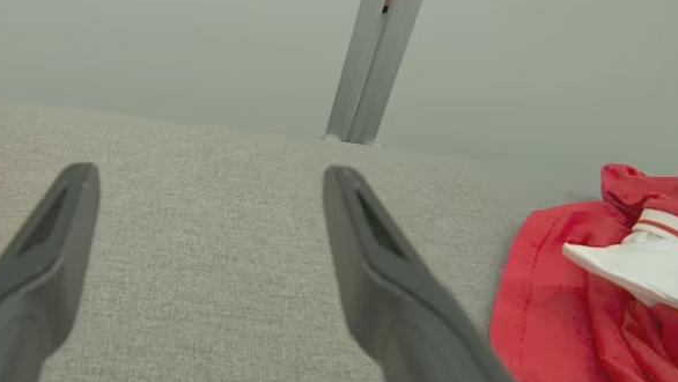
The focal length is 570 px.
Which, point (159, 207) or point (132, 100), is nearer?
point (159, 207)

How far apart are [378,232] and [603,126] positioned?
89.4 centimetres

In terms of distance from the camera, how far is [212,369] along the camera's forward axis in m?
0.256

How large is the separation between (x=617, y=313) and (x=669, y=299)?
0.107 ft

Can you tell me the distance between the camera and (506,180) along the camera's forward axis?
20.61 inches

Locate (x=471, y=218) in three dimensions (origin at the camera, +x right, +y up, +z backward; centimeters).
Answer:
(9.0, -1.8, -43.7)

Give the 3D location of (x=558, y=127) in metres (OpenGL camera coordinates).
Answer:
(0.302, 0.092, -0.898)

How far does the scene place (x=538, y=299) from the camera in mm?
359

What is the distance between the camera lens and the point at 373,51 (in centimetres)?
78.5

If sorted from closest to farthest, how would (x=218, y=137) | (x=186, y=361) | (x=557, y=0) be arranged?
(x=186, y=361) → (x=218, y=137) → (x=557, y=0)

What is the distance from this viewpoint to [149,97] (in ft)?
2.467

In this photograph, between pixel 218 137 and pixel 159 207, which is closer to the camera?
pixel 159 207

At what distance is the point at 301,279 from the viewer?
32.4 centimetres

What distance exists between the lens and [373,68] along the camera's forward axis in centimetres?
80.0

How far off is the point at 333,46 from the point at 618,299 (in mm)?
507

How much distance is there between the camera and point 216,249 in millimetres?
324

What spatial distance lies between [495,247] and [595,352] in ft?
0.309

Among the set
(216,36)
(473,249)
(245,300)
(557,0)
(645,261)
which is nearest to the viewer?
(245,300)

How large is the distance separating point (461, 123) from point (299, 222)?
21.48 inches

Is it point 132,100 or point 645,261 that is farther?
point 132,100

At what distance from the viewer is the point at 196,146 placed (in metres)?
0.432

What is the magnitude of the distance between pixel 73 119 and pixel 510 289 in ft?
1.082

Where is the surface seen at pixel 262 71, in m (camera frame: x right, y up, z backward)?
(-0.103, 0.164, -0.766)
